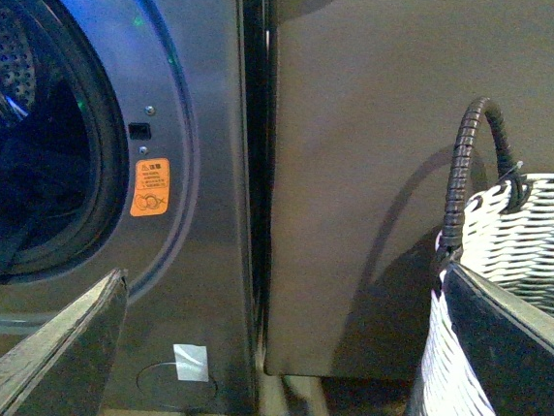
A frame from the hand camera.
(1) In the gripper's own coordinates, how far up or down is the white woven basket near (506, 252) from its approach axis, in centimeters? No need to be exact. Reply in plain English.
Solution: Shift 16 centimeters down.
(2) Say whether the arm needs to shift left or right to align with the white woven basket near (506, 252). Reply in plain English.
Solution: The answer is right.
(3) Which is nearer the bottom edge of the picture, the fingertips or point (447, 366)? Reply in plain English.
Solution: Point (447, 366) is closer to the bottom edge than the fingertips.
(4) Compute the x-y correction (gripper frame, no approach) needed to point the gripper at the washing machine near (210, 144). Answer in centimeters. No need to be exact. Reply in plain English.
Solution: It's 4 centimeters to the left and 6 centimeters down.
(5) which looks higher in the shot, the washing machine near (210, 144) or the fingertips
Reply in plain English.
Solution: In the shot, the washing machine near (210, 144) appears higher than the fingertips.
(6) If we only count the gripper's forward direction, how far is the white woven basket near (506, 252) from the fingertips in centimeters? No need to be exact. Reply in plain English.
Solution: 21 centimeters from the fingertips.
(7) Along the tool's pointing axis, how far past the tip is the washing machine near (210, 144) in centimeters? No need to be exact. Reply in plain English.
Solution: Approx. 23 centimeters.
